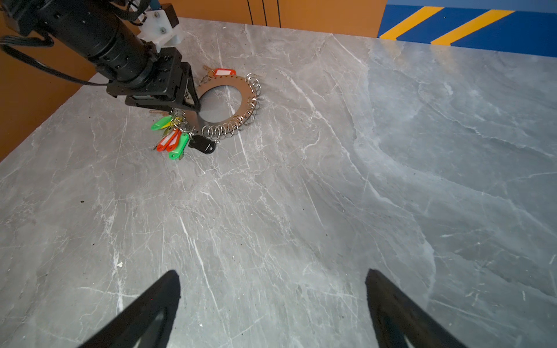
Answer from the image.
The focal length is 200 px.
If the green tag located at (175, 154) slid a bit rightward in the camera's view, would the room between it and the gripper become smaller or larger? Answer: smaller
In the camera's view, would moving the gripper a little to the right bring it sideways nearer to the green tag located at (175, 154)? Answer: no
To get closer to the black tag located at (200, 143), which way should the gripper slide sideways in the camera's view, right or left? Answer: left
